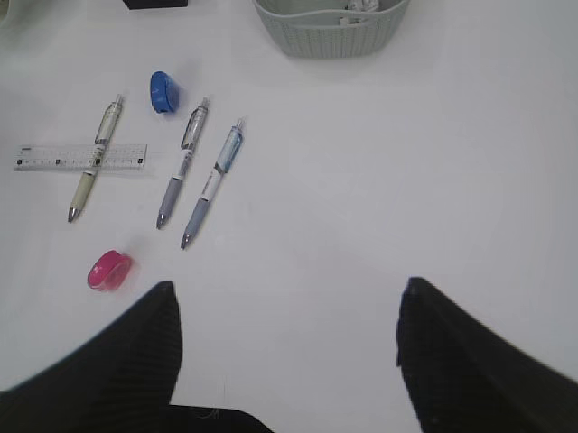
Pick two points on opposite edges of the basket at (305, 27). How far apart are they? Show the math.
Actual size ~ 12.4 cm
Opposite edges: (267, 28), (396, 28)
Size in pixels = 396 - 267 = 129 px
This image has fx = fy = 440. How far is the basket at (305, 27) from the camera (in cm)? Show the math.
Distance = focal length * actual size / size in pixels = 440 * 12.4 / 129 = 42.3 cm
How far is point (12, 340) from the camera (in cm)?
45.8
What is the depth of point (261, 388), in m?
0.42
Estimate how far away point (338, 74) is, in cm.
47.9
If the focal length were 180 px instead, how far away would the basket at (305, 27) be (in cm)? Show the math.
Distance = focal length * actual size / size in pixels = 180 * 12.4 / 129 = 17.3 cm
